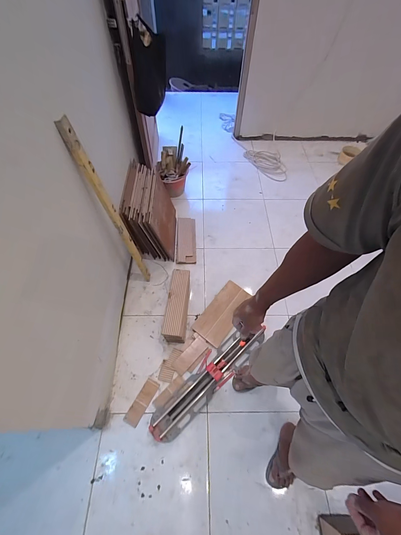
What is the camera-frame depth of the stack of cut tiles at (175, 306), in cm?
138.6
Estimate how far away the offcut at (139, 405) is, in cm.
119.8
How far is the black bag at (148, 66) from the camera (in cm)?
131.0
